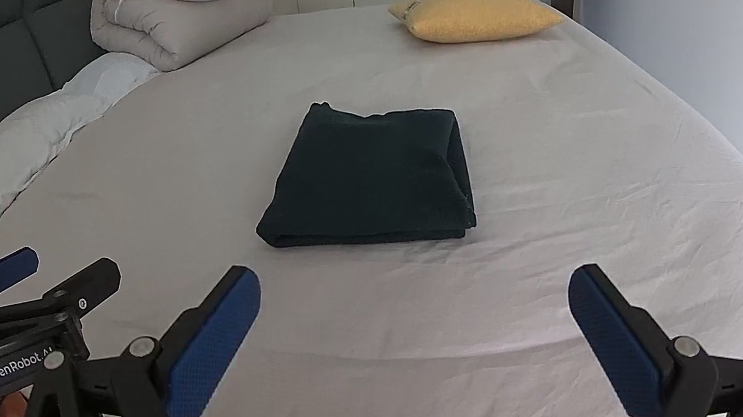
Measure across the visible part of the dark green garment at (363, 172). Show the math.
Physical size ≈ 25.4 cm
Opposite edges: (279, 176), (467, 169)
Apparent size = √((467 − 279)² + (176 − 169)²) = 188 px
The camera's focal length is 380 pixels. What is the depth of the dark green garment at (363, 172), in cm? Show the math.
Depth = focal length × physical size / apparent size = 380 × 25.4 / 188 = 51.3 cm
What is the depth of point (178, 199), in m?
0.53
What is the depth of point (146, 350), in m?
0.06
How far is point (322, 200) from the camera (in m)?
0.45
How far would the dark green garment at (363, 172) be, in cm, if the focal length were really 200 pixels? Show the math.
Depth = focal length × physical size / apparent size = 200 × 25.4 / 188 = 27.0 cm
